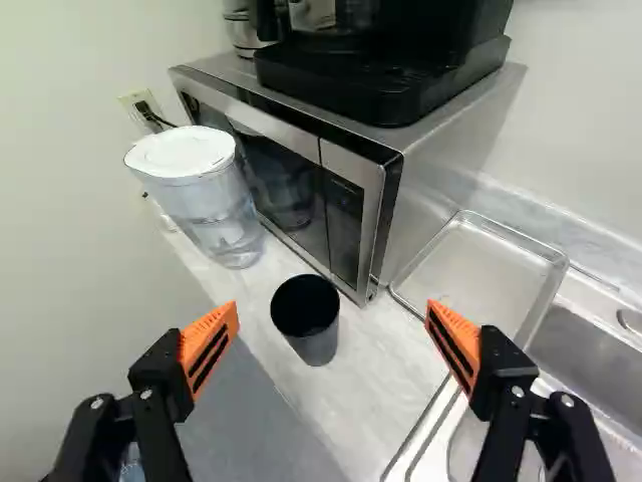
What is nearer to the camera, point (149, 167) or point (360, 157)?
point (360, 157)

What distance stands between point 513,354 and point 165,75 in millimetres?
786

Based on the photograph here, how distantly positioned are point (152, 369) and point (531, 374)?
0.171 meters

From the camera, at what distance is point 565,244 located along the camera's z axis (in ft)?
1.638

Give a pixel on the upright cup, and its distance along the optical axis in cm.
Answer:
[317,342], 30.1 cm

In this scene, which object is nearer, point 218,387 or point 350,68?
point 350,68

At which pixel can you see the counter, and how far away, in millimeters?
[363,401], 376 millimeters

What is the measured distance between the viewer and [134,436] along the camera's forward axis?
0.104 meters

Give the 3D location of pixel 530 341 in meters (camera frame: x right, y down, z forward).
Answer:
(0.329, 0.149, 0.389)

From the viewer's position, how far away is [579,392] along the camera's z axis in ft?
1.635

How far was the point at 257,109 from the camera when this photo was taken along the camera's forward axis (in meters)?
0.306

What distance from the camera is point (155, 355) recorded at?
0.115 metres

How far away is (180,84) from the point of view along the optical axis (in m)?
0.437

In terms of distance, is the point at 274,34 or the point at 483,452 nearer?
the point at 483,452

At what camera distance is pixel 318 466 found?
0.920 m

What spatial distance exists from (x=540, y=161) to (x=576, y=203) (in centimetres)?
11.1

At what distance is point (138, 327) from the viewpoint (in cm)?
84.9

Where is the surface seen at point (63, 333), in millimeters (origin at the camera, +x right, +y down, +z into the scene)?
(-774, 239, 669)

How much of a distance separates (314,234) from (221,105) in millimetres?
248
